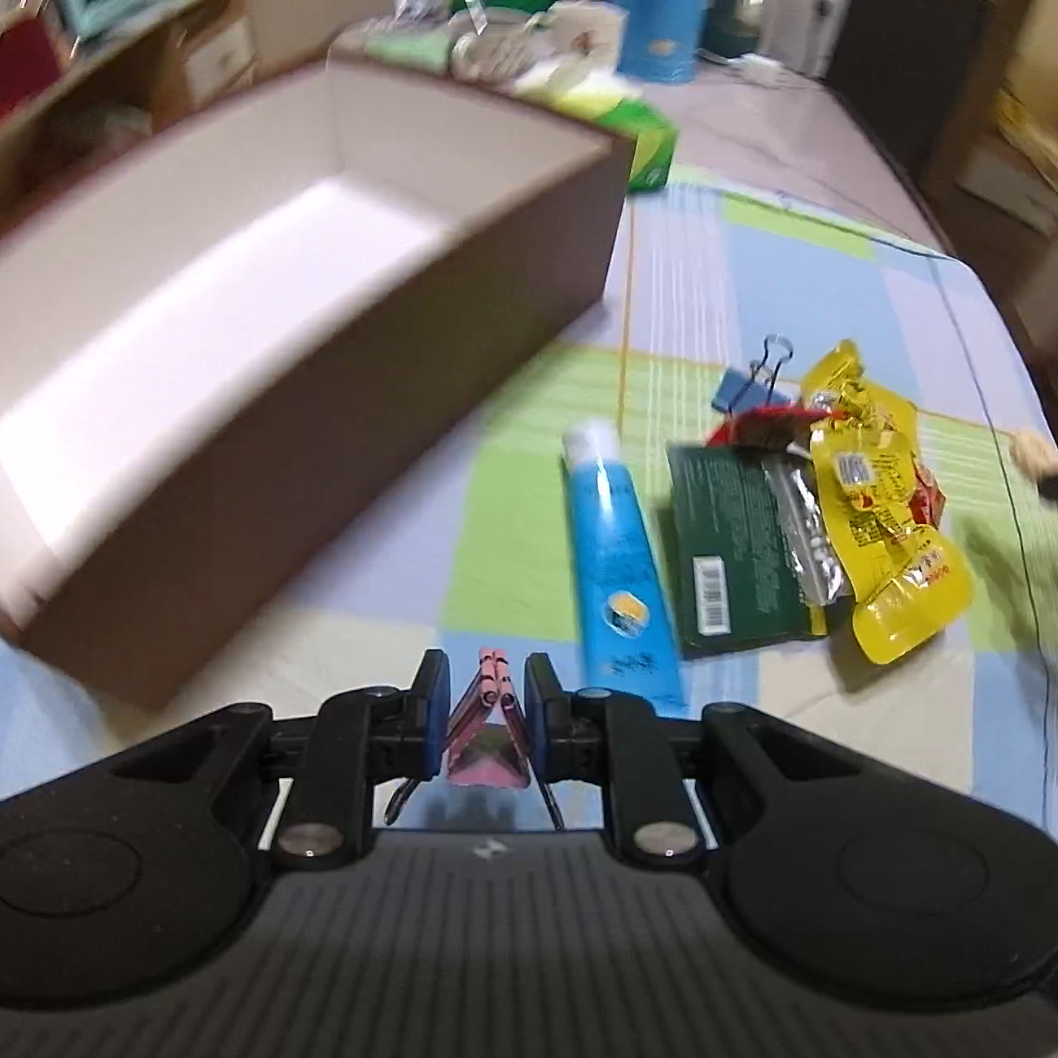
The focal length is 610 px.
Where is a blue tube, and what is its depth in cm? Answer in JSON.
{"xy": [628, 644], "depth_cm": 24.7}
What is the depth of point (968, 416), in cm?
33.4
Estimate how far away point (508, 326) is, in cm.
27.9
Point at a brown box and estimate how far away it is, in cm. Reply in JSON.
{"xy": [190, 369], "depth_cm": 32.4}
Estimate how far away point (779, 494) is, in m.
0.252
